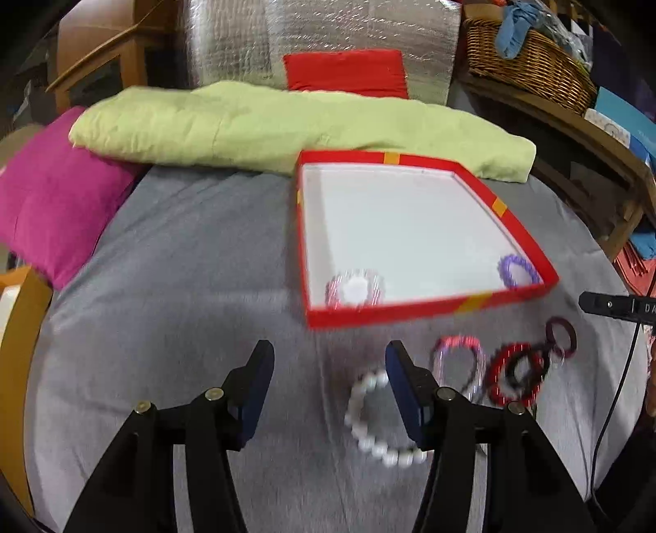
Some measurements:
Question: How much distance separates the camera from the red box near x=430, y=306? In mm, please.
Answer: 177 millimetres

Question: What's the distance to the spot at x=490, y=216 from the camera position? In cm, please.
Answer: 29.2 centimetres

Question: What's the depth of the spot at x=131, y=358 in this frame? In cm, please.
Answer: 15.8 centimetres

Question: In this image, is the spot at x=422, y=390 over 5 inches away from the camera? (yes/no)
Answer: No

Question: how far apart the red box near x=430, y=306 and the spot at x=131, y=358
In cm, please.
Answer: 24.9 centimetres

